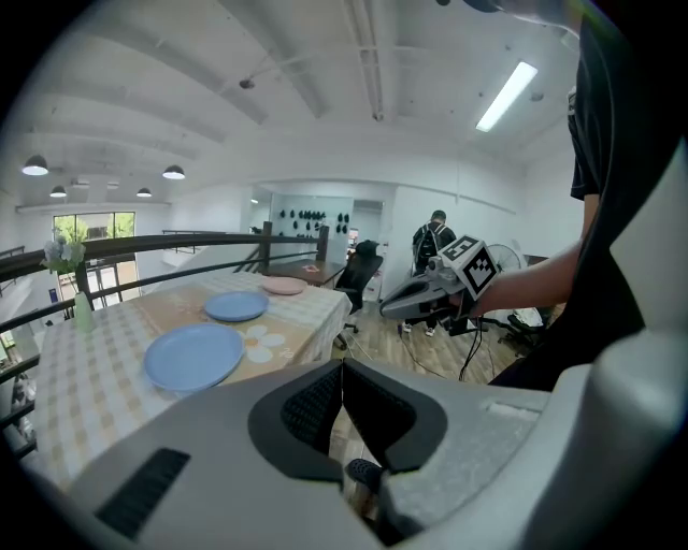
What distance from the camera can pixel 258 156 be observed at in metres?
2.942

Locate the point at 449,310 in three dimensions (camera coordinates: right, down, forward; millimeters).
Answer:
(181, 57, 244)

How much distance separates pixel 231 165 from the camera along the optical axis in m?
3.093

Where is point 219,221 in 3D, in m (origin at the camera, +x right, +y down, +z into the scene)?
(-3.247, -1.466, 3.587)

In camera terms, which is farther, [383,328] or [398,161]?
[398,161]

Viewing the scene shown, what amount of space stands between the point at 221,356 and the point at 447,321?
50.6 cm

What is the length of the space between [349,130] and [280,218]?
3.418 metres

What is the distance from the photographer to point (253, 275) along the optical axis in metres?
1.061

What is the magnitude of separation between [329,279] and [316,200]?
12.846 ft

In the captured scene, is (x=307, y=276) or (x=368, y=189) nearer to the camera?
(x=307, y=276)

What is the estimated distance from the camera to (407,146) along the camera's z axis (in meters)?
2.358

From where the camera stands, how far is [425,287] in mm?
265

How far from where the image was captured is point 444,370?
1337 mm

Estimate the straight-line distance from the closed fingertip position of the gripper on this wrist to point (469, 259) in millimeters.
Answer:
203

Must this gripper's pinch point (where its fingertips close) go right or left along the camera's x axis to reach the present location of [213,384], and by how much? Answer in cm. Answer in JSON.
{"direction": "left", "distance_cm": 27.2}

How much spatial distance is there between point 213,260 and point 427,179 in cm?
376.3

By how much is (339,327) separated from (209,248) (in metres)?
2.395

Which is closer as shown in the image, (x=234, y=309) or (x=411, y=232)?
(x=234, y=309)

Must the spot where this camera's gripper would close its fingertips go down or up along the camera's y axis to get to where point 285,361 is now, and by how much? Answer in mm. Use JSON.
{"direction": "down", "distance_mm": 158}

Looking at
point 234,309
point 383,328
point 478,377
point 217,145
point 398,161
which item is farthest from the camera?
point 217,145

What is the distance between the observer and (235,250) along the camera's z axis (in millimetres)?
2484

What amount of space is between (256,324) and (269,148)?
402.7 centimetres

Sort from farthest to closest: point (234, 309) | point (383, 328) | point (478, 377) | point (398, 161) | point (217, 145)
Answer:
point (217, 145) → point (398, 161) → point (383, 328) → point (478, 377) → point (234, 309)

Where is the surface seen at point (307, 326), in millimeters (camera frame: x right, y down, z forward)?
(-122, 173, 553)

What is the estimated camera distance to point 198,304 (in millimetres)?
538

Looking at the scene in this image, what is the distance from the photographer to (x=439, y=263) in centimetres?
25.3

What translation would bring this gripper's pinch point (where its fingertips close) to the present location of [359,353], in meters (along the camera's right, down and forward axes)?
(0.157, 0.708, 1.406)
